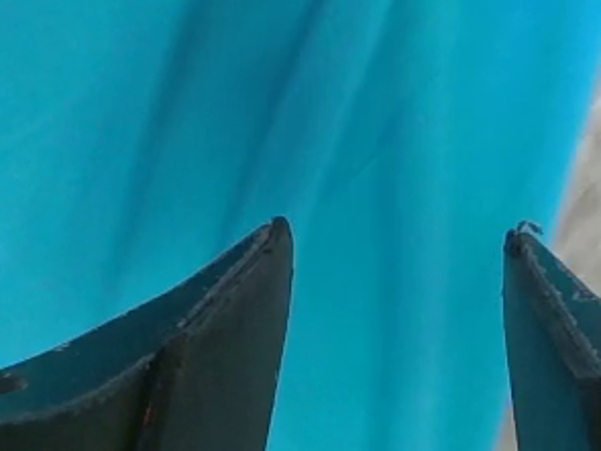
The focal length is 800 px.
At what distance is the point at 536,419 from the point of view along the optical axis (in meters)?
0.10

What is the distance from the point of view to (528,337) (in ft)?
0.37

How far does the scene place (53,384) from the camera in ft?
0.27

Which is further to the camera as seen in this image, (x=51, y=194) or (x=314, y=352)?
(x=314, y=352)

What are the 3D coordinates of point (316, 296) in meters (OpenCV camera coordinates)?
(0.006, 0.022, 0.252)

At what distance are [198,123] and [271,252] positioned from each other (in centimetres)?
11.4

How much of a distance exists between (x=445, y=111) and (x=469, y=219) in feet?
0.12

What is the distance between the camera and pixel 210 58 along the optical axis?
238mm

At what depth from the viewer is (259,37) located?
24.1cm

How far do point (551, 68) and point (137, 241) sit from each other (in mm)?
142

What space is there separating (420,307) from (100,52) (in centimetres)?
12.1

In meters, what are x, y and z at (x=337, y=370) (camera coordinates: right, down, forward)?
(0.012, 0.045, 0.254)

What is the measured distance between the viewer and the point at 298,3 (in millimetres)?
241

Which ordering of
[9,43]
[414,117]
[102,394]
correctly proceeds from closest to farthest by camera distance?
[102,394] → [9,43] → [414,117]

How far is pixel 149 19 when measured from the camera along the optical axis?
0.753 feet

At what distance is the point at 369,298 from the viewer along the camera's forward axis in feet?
0.83

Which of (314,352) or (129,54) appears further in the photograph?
(314,352)

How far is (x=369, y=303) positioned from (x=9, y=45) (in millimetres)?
127

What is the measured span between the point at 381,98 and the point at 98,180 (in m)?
0.09

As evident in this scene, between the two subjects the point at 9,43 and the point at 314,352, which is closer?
the point at 9,43

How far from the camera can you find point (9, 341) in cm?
23.4

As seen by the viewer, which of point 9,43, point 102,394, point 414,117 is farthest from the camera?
point 414,117

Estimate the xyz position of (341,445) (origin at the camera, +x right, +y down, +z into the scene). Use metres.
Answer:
(0.014, 0.068, 0.257)
